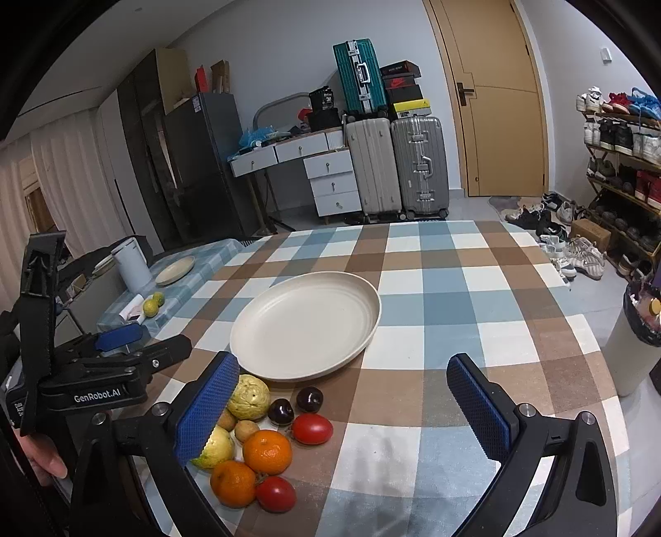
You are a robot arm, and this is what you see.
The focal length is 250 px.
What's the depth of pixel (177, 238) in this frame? 2.75 meters
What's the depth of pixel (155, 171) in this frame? 2.22 meters
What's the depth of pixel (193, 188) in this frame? 2.24 meters
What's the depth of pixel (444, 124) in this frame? 2.00 meters
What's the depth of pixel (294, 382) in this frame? 0.27 meters
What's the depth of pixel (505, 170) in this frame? 2.09 meters
